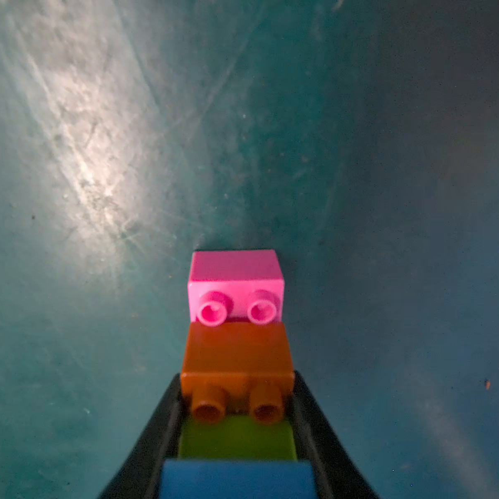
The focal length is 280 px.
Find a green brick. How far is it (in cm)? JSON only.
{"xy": [235, 438], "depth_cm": 7.4}
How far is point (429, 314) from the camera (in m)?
0.125
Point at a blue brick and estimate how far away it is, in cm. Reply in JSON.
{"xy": [235, 480], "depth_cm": 5.7}
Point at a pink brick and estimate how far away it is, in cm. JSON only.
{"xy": [235, 281], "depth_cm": 8.9}
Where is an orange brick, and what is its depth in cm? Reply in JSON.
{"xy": [236, 358], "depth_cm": 8.0}
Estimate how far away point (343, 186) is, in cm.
9.8
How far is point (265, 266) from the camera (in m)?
0.097
